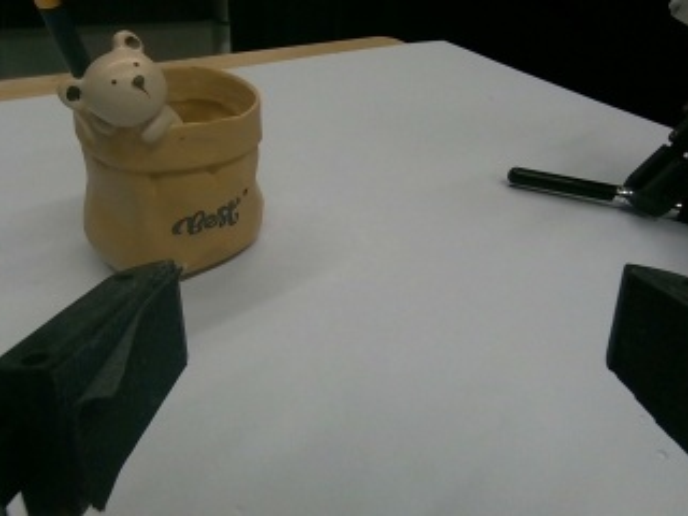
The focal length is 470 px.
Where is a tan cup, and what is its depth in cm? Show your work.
Location: (175, 203)
Edge pixels: (89, 176), (257, 166)
Apparent size = √((257 − 89)² + (176 − 166)²) = 168 px
True size ≈ 7.0 cm
Depth = focal length × true size ÷ apparent size = 470 × 7.0 ÷ 168 = 19.6 cm
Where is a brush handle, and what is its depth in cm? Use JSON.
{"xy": [525, 177], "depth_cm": 33.3}
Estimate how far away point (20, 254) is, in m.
0.223
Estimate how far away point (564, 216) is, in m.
0.320
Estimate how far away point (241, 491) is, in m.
0.153
